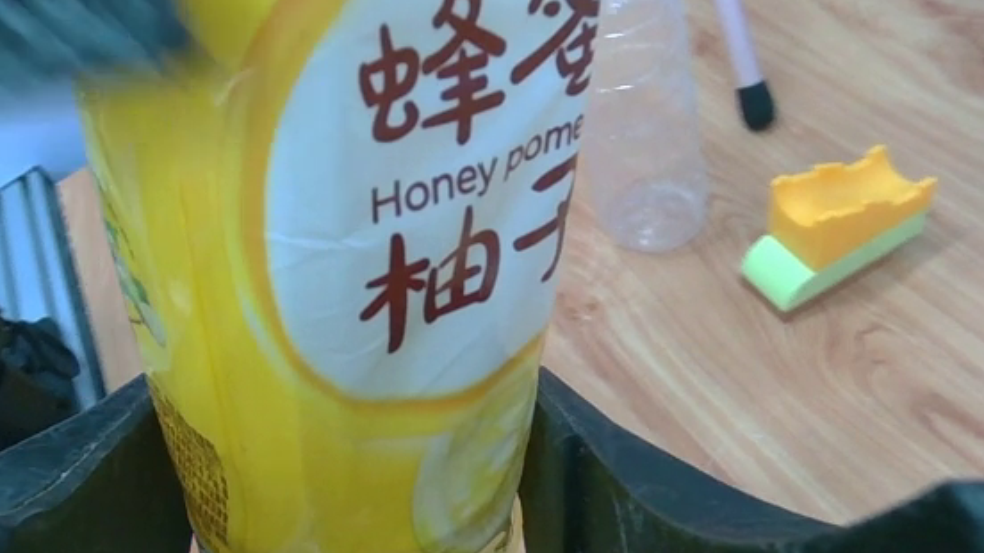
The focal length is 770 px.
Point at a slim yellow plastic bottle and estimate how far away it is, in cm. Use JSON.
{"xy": [334, 173], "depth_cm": 6.8}
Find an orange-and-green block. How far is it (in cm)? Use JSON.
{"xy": [847, 213], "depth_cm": 33.5}
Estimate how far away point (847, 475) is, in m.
0.326
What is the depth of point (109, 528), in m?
0.098
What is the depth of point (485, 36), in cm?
6.7
